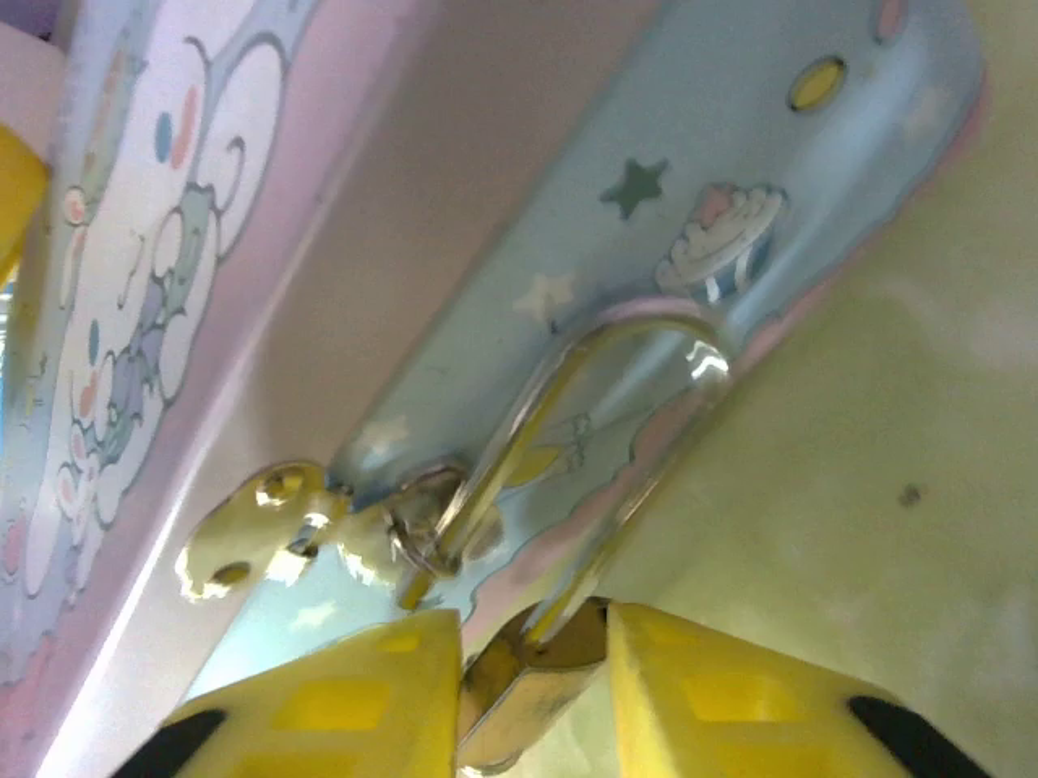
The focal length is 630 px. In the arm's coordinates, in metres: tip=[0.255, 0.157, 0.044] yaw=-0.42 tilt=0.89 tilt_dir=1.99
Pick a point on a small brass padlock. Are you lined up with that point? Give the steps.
Small brass padlock: pixel (510, 717)
Going straight down, the gripper lands at: (562, 628)
Error right in the picture ~ -0.010 m
Error up in the picture ~ -0.015 m
Picture right, in the arm's axes = (cos(yaw), sin(yaw)) = (cos(-0.42), sin(-0.42)) = (0.913, -0.408)
Picture up, in the arm's axes = (-sin(yaw), cos(yaw)) = (0.408, 0.913)
Move = error right * picture right + error up * picture up = -0.010 * (0.913, -0.408) + (-0.015) * (0.408, 0.913) = (-0.015, -0.010) m
Goal = tip + move = (0.255, 0.157) + (-0.015, -0.010) = (0.240, 0.147) m
Length of the move = sqrt((-0.015)**2 + (-0.010)**2) = 0.018 m
Lined up (within 0.02 m)? 0.018 < 0.02, so yes
